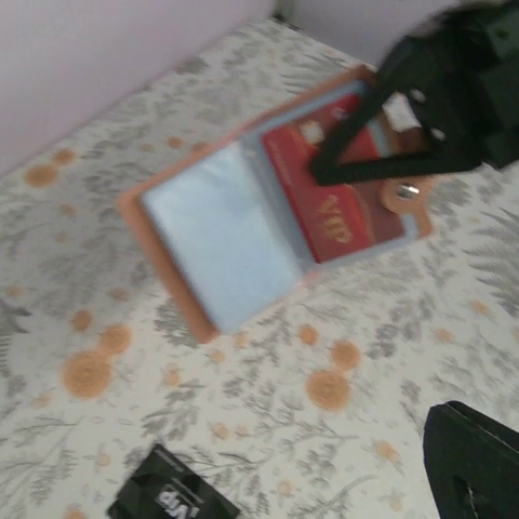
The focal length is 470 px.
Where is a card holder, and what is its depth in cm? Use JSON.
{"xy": [224, 226], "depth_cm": 26.4}
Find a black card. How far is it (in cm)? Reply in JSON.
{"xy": [167, 492], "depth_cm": 37.1}
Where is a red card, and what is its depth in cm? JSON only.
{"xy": [347, 222], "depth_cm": 26.6}
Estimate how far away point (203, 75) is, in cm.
70.2
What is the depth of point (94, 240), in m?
0.52
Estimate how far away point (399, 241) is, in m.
0.26
